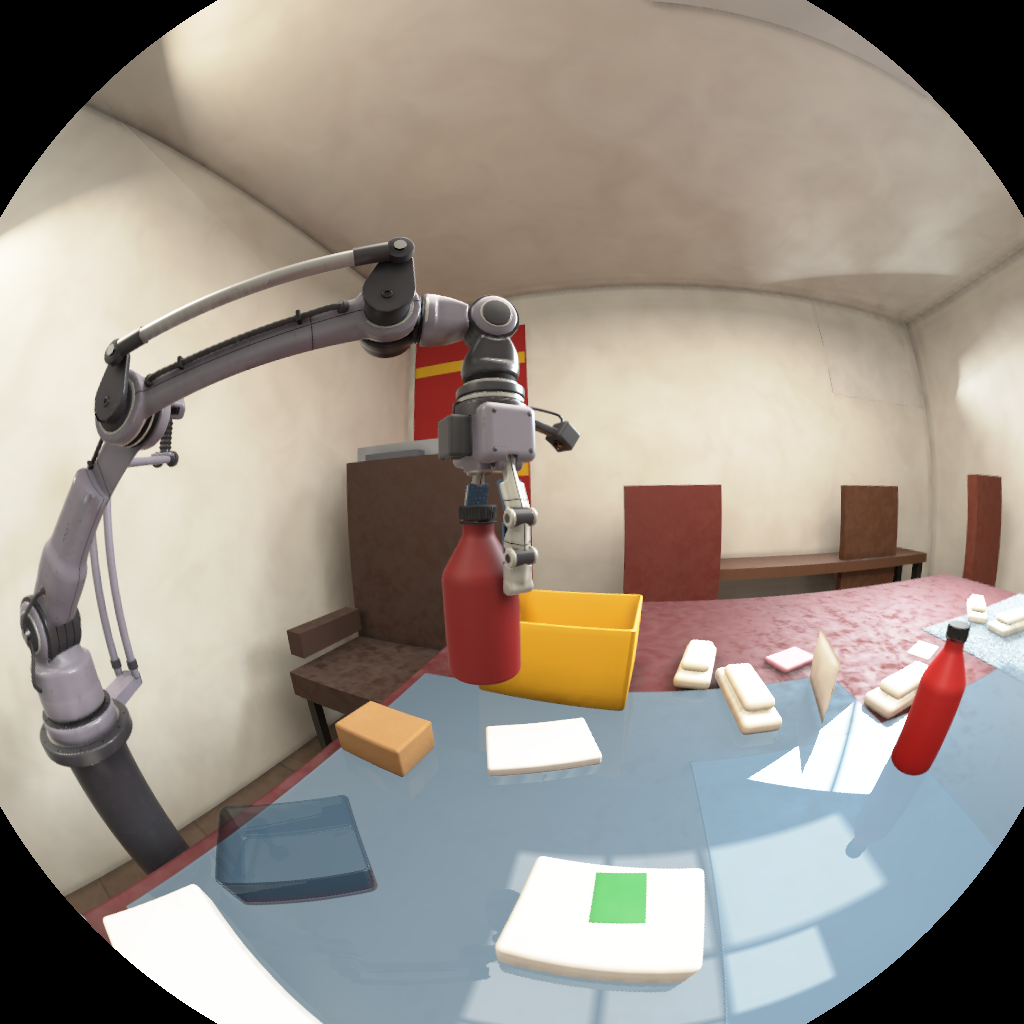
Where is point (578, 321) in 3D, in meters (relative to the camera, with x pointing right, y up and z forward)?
(0.438, 1.254, 2.088)

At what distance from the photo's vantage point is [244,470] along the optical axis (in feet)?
3.779

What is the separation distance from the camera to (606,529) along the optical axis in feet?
6.933

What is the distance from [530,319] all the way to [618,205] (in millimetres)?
1040

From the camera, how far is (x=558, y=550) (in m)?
2.195

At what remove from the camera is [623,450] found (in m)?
2.064

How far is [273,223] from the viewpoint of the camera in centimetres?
102.0

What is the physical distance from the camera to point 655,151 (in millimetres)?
831

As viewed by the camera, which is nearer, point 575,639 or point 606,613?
point 575,639

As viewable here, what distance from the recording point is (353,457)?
1.859 meters

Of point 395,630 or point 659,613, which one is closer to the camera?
point 659,613

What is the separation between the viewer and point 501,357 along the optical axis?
30.0 cm

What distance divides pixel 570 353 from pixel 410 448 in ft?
4.034

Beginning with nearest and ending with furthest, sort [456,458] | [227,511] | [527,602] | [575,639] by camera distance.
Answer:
[456,458] → [575,639] → [527,602] → [227,511]

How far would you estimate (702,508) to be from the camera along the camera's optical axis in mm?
1630

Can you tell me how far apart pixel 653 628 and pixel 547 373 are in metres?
1.700

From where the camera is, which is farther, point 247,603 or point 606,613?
point 247,603

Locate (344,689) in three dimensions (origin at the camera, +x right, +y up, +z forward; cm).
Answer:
(-56.2, -59.6, 100.2)

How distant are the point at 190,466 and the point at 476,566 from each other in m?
1.292

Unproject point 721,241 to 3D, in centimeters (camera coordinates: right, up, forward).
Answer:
(117.2, 151.4, 133.8)

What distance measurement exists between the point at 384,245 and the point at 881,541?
2663 mm

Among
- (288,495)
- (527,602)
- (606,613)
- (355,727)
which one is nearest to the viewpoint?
(355,727)

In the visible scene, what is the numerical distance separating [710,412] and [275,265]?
2519 millimetres
